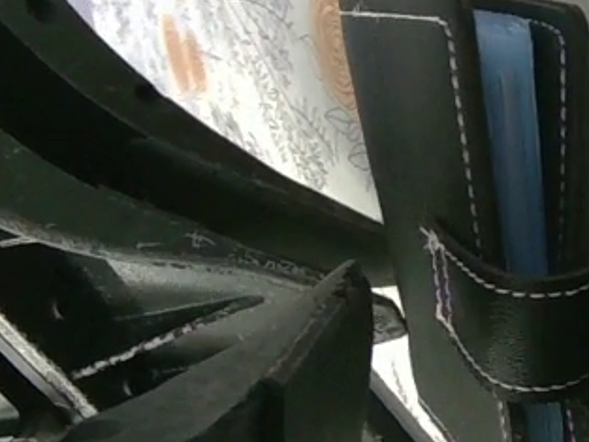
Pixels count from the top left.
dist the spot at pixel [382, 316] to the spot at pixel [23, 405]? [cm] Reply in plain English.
The distance from the spot at pixel [382, 316] to the spot at pixel [23, 405] is 9.0 centimetres.
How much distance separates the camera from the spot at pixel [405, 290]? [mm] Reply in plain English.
In camera coordinates, the spot at pixel [405, 290] has a depth of 183 millimetres.
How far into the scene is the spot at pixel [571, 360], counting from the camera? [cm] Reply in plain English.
The camera sees the spot at pixel [571, 360] at a depth of 13.1 centimetres.
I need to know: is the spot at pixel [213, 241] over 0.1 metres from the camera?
Yes
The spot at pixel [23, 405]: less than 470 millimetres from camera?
Yes
